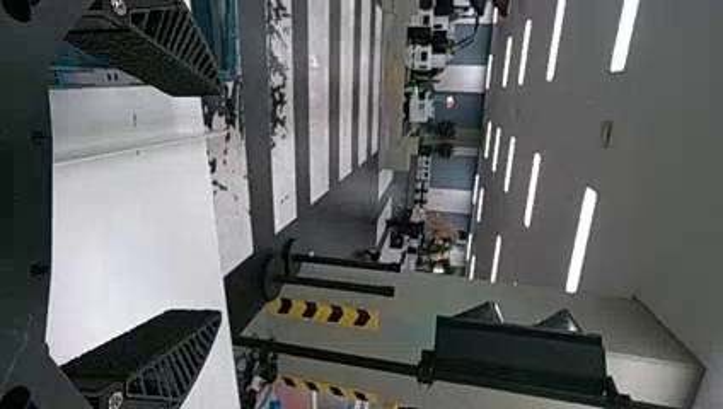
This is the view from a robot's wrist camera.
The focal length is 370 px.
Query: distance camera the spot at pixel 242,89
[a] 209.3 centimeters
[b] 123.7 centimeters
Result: [a]
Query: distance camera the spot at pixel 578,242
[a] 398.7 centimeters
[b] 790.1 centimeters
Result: [a]
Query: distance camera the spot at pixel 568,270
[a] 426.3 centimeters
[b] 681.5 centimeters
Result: [a]
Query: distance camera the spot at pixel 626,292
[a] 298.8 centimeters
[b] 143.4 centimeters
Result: [a]
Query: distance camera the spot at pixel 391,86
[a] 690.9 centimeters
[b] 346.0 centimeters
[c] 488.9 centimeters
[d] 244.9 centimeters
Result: [a]
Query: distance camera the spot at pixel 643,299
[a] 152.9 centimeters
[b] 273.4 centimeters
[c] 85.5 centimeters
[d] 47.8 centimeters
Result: [b]
